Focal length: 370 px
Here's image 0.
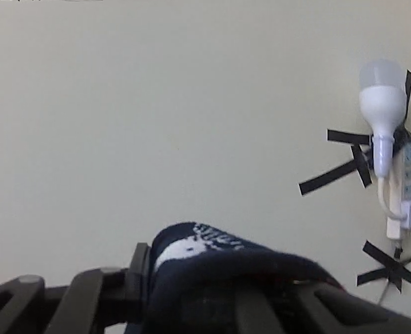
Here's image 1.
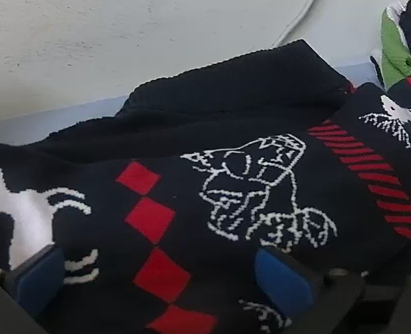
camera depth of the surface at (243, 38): 12.9 in
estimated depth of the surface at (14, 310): 2.8 in
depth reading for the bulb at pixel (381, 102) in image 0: 19.0 in
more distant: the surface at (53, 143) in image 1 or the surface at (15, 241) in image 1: the surface at (53, 143) in image 1
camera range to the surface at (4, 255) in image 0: 16.4 in
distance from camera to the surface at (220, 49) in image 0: 19.6 in
